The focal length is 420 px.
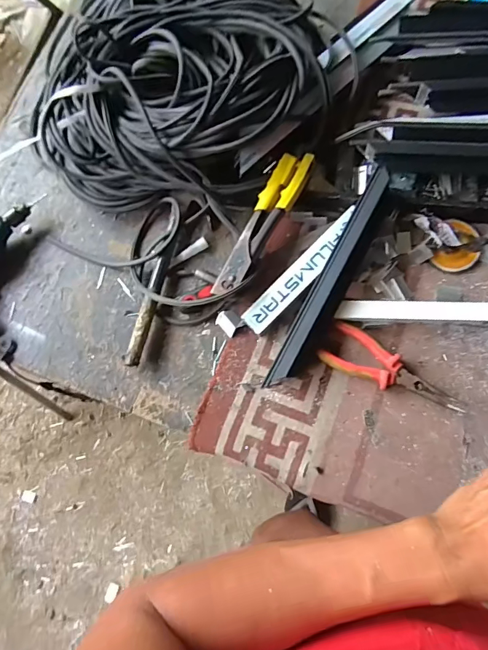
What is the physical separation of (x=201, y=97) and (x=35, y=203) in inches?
14.27

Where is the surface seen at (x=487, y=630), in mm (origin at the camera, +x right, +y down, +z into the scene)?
(178, 223, 305)

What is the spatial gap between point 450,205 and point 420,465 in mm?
371

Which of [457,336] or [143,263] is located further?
[143,263]

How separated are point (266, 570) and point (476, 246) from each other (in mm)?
524

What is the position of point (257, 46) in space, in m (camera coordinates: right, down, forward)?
(0.021, -0.442, 0.666)

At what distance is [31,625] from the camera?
3.769ft

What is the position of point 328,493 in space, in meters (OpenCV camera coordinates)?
(0.112, 0.224, 0.557)

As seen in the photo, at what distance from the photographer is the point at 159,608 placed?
28.8 centimetres

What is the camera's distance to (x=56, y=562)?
1206 mm

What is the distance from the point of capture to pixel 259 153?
62.3 centimetres

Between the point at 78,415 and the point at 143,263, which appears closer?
the point at 143,263

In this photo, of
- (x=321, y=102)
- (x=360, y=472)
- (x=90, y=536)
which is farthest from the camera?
(x=90, y=536)

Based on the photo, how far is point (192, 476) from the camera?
48.90 inches

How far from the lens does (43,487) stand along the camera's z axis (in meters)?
1.27

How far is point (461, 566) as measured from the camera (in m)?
0.29

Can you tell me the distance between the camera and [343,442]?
1.880 ft

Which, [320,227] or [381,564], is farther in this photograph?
[320,227]

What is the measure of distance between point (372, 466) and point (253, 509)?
2.429ft

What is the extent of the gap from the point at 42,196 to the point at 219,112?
36.7 cm

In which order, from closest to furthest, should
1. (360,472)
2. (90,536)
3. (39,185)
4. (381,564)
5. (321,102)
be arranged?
(381,564) → (360,472) → (321,102) → (39,185) → (90,536)

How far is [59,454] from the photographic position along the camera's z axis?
1299 millimetres

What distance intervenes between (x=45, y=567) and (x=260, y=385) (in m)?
1.04
